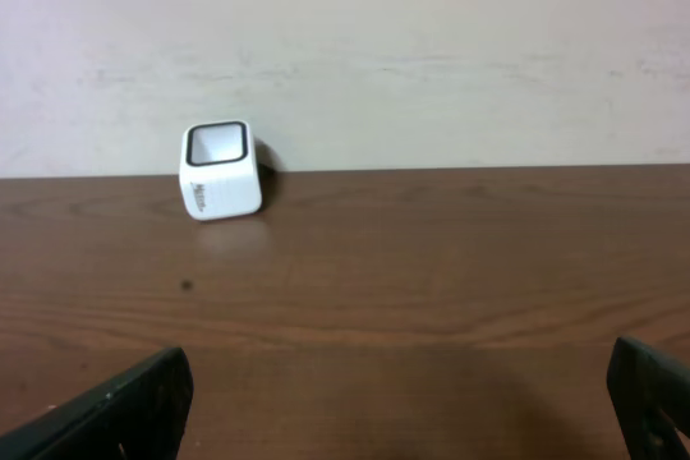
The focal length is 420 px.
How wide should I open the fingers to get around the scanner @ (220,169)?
9.0 cm or so.
